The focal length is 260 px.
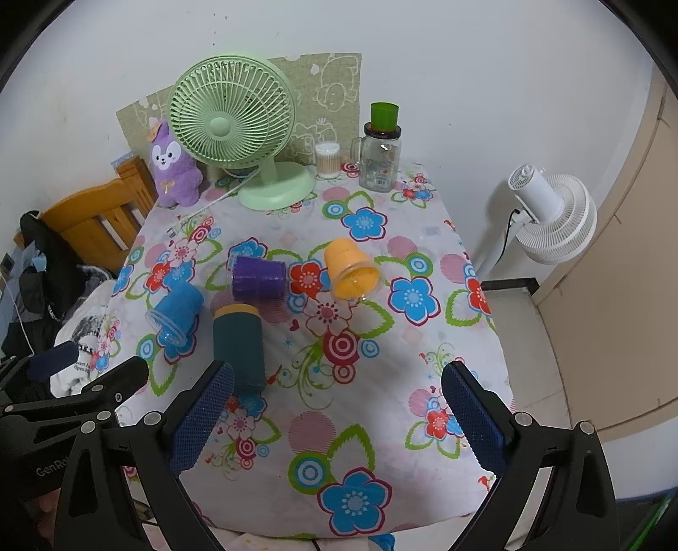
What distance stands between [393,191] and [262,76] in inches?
14.27

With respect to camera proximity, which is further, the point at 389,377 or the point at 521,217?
the point at 521,217

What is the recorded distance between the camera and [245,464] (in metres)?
0.26

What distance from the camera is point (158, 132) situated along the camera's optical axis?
0.42 meters

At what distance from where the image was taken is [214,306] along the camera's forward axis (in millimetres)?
385

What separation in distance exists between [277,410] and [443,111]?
2.296 feet

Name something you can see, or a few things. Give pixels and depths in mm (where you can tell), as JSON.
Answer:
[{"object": "blue cup", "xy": [176, 313], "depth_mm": 315}, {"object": "purple cup", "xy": [258, 278], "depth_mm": 345}, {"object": "yellow band", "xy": [237, 309]}, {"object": "white fan", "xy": [555, 211], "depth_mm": 490}, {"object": "orange cup", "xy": [351, 271], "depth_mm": 355}]

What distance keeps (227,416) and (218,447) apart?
4.6 cm

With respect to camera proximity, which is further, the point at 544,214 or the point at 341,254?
the point at 544,214

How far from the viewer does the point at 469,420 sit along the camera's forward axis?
81mm

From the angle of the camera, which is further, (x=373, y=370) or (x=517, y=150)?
(x=517, y=150)

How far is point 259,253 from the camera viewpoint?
44.2cm

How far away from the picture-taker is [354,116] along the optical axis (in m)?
0.51

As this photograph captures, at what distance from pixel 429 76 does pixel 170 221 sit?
68.6 centimetres

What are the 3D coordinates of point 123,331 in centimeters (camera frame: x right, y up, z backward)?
(-39.5, -7.7, -35.8)

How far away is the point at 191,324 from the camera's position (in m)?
0.35

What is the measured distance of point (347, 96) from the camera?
0.46 m

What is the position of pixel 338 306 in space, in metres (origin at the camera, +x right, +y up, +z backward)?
(0.002, -0.024, -0.381)
